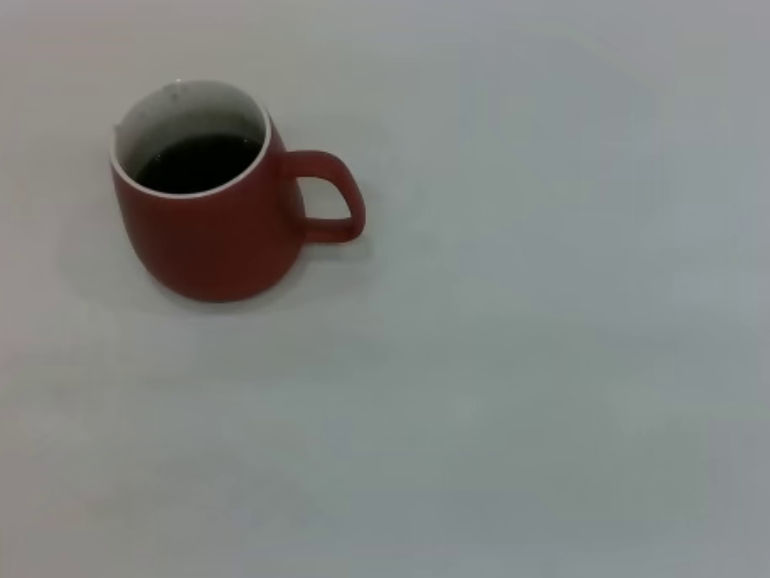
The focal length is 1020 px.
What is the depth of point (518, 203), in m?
0.622
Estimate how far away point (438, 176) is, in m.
0.630
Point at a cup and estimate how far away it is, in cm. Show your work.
Position in the image: (216, 245)
Endpoints: (169, 85), (280, 277)
Span in the image = sqrt((280 - 169)^2 + (277 - 85)^2) = 222 px
Actual span ≈ 11.7 cm
Distance from the camera = focal length * actual span / span in the image = 1020 * 11.7 / 222 = 53.8 cm
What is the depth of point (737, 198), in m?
0.629
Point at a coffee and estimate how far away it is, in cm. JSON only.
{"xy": [197, 164], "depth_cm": 56.9}
